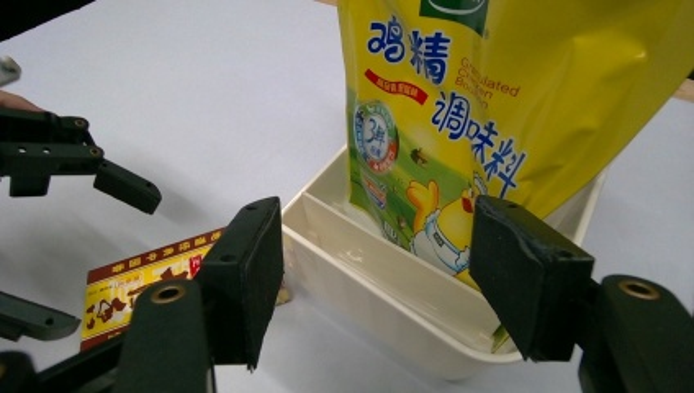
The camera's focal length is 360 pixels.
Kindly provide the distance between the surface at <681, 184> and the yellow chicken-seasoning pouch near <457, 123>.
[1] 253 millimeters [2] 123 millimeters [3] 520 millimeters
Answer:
[1] 253 millimeters
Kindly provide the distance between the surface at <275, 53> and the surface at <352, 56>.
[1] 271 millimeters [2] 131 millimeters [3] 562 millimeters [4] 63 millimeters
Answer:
[1] 271 millimeters
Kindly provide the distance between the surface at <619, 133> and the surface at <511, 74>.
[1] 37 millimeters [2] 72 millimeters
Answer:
[1] 37 millimeters
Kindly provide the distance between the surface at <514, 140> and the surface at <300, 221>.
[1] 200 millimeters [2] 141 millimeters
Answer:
[2] 141 millimeters
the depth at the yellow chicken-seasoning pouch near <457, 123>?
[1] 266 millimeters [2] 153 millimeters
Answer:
[2] 153 millimeters
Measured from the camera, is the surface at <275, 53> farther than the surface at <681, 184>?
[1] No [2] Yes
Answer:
[2] Yes
